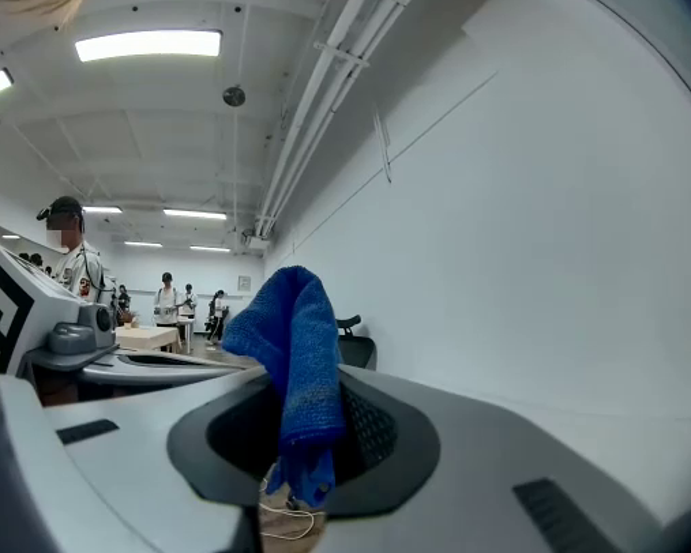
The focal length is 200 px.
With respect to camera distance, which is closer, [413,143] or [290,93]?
[413,143]

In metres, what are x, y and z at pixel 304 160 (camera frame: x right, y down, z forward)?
(-0.420, -1.283, 2.037)

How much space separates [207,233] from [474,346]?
6096 mm

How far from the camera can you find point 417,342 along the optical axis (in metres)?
1.158

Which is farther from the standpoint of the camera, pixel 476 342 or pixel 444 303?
pixel 444 303

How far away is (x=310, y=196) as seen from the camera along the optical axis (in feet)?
9.511

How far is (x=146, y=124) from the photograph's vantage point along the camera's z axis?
171.8 centimetres

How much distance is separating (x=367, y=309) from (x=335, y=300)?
1.757ft

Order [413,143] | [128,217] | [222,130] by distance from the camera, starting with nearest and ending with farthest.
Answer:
1. [413,143]
2. [222,130]
3. [128,217]

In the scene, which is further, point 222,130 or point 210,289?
point 210,289

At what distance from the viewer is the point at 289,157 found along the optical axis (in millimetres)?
2077

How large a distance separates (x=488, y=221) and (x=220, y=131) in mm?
3500

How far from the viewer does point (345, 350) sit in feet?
5.080

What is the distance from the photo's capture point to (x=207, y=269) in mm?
5038

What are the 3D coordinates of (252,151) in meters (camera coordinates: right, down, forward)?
(-1.509, -2.112, 2.893)

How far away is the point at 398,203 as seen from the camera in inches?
52.42

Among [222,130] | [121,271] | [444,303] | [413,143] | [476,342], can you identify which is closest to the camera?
[476,342]

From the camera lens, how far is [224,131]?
92.68 inches

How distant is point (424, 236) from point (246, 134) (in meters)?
3.076

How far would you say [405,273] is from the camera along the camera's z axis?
4.199ft

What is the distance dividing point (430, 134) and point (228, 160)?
11.058 feet

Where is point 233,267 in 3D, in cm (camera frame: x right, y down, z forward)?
(-318.9, -22.6, 537.9)

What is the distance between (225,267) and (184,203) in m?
2.151
